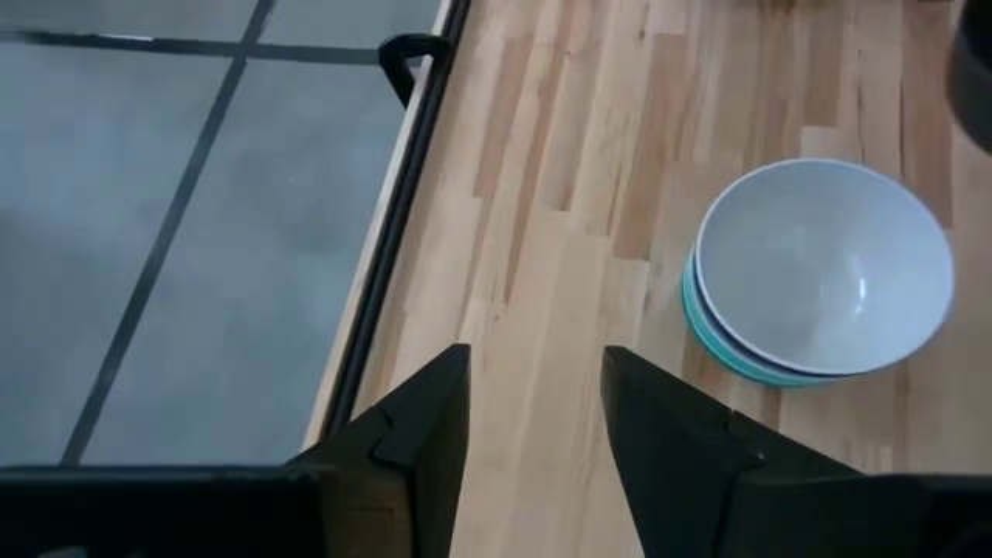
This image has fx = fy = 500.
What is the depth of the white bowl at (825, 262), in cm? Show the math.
Physical size ≈ 14.6 cm
Edges: (823, 160), (823, 374)
Size in pixels = 374 - 160 = 214 px
Depth = focal length × physical size / size in pixels = 500 × 14.6 / 214 = 34.1 cm
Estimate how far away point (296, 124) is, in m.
1.832
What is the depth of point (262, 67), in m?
1.963
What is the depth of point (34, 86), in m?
2.214
